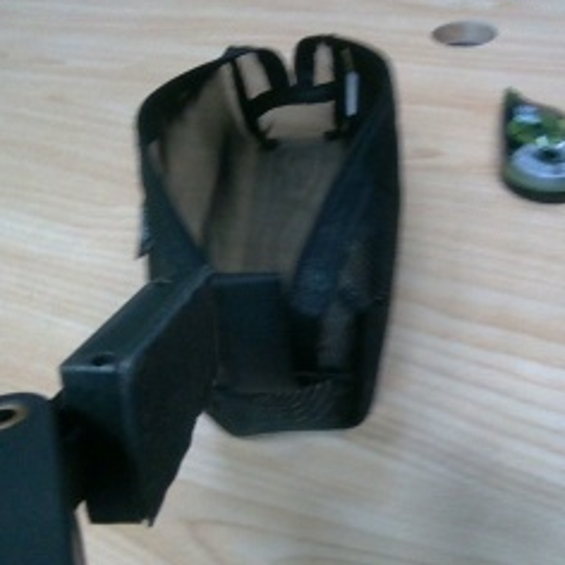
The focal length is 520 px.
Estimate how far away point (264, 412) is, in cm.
17.8
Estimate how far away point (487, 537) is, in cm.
16.0
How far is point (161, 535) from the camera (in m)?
0.170
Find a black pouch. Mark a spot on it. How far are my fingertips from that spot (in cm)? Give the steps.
Where the fingertips would meet: pixel (385, 307), depth ~ 11.2 cm
Black pouch: pixel (271, 185), depth ~ 29.3 cm
Ahead = object depth - fingertip depth = 29.3 - 11.2 = 18.1 cm
Right of the fingertips ~ -4.9 cm
Down from the fingertips ~ -5.8 cm
Distance = sqrt(ahead**2 + right**2 + down**2) = sqrt(18.1**2 + (-4.9)**2 + (-5.8)**2) = 19.6 cm
